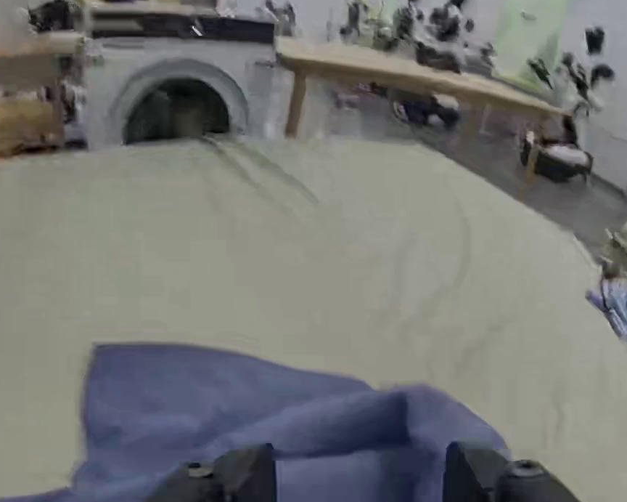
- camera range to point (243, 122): 1318 mm
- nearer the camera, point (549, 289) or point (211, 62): Point (549, 289)
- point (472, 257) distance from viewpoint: 621 mm
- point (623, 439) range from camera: 339 mm
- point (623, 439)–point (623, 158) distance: 4693 mm
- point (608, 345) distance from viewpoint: 482 mm
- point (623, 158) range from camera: 3657 mm
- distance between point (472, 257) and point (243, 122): 954 mm
